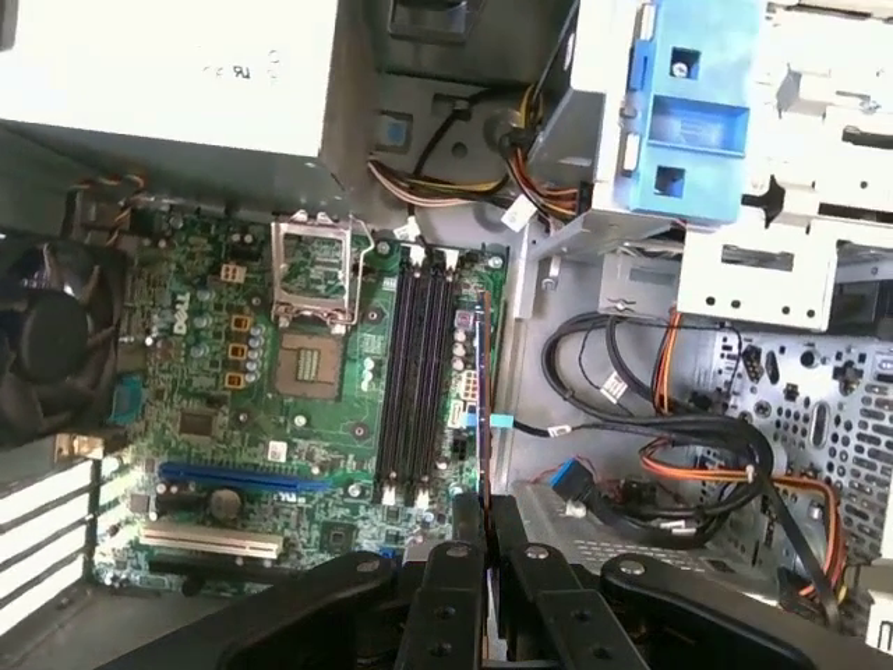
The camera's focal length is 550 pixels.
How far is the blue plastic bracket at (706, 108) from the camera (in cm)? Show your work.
Real span ≈ 4.5 cm
Edges: (628, 99), (749, 113)
Apparent span = √((749 − 628)² + (113 − 99)²) = 122 px
Distance = focal length × real span ÷ apparent span = 550 × 4.5 ÷ 122 = 20.3 cm
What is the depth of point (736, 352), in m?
0.35
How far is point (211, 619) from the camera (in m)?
0.09
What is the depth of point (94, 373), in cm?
28.6
